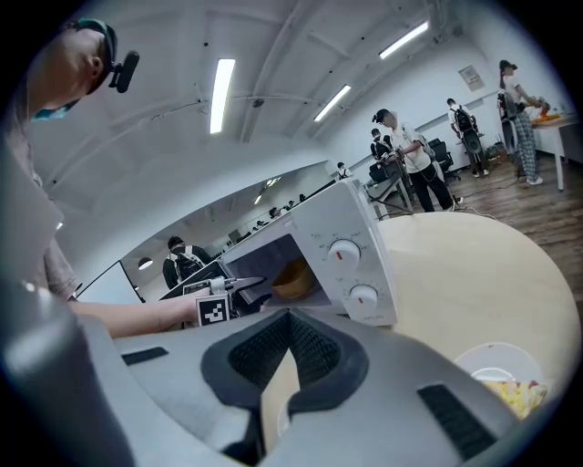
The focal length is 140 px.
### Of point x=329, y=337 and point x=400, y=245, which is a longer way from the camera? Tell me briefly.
It's point x=400, y=245.

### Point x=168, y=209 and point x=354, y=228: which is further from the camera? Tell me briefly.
Point x=168, y=209 is further.

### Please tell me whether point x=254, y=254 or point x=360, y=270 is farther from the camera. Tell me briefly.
Point x=254, y=254, I'd say.

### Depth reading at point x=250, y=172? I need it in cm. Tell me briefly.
The camera is 307.6 centimeters from point x=250, y=172.

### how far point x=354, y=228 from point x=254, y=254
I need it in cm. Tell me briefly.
Close to 43.5 centimeters.

